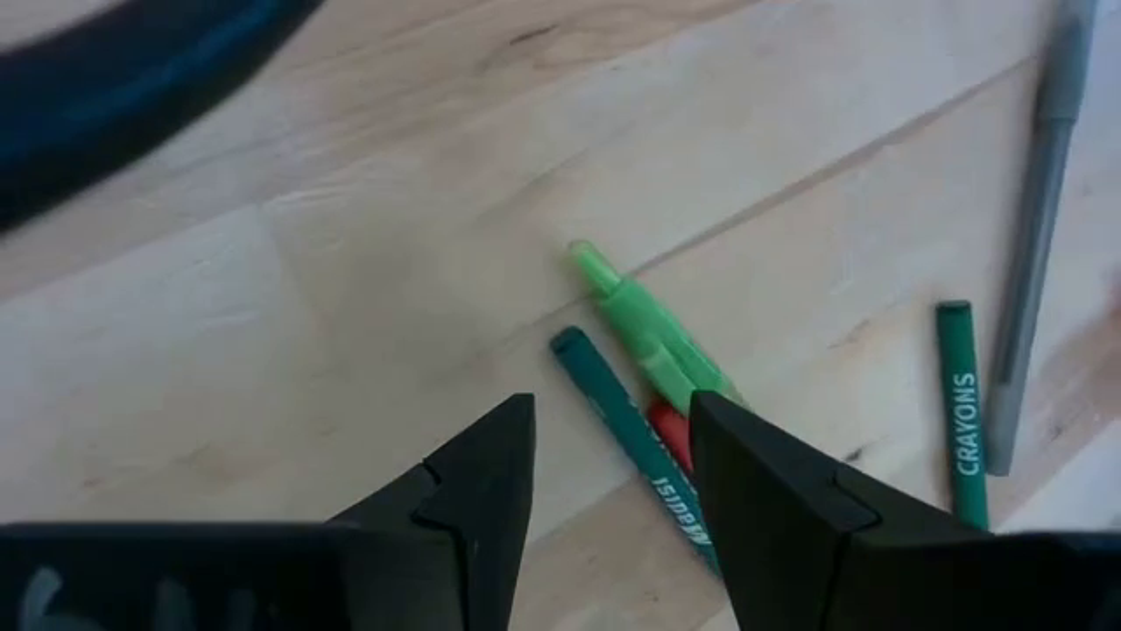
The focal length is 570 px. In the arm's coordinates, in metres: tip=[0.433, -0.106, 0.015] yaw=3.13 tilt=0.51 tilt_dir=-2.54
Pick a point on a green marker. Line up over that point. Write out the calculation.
Green marker: pixel (675, 365)
Where the gripper would land: (580, 403)
Offset right in the picture ≈ 0.021 m
Offset up in the picture ≈ 0.008 m
Picture right, in the arm's axes = (cos(yaw), sin(yaw)) = (cos(3.13), sin(3.13)) = (-1.000, 0.012)
Picture up, in the arm's axes = (-sin(yaw), cos(yaw)) = (-0.012, -1.000)
Move = offset right × picture right + offset up × picture up = 0.021 × (-1.000, 0.012) + 0.008 × (-0.012, -1.000) = (-0.021, -0.008) m
Target = tip + move = (0.433, -0.106) + (-0.021, -0.008) = (0.412, -0.114) m
Length of the move = √((-0.021)² + (-0.008)²) = 0.022 m
Lined up before the move (within 0.02 m)? 0.022 ≥ 0.02, so no
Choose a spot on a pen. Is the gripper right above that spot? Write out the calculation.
Pen: pixel (1069, 55)
Where the gripper would land: (580, 403)
Offset right in the picture ≈ 0.168 m
Offset up in the picture ≈ 0.099 m
Picture right, in the arm's axes = (cos(yaw), sin(yaw)) = (cos(3.13), sin(3.13)) = (-1.000, 0.012)
Picture up, in the arm's axes = (-sin(yaw), cos(yaw)) = (-0.012, -1.000)
Move = offset right × picture right + offset up × picture up = 0.168 × (-1.000, 0.012) + 0.099 × (-0.012, -1.000) = (-0.169, -0.097) m
Target = tip + move = (0.433, -0.106) + (-0.169, -0.097) = (0.264, -0.203) m
Length of the move = √((-0.169)² + (-0.097)²) = 0.195 m
Lined up (within 0.02 m)? 0.195 ≥ 0.02, so no
